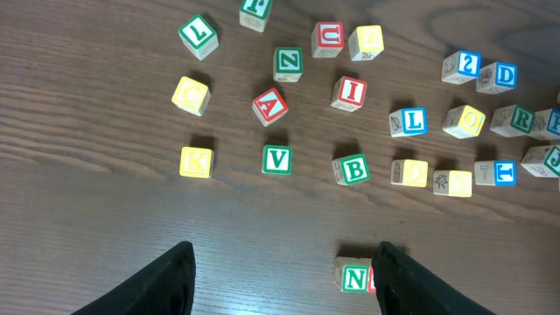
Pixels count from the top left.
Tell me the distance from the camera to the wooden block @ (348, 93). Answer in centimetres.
Approximately 32 centimetres.
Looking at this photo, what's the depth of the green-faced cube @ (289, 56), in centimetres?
Looks like 32 centimetres.
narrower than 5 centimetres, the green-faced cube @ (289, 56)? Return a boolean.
True
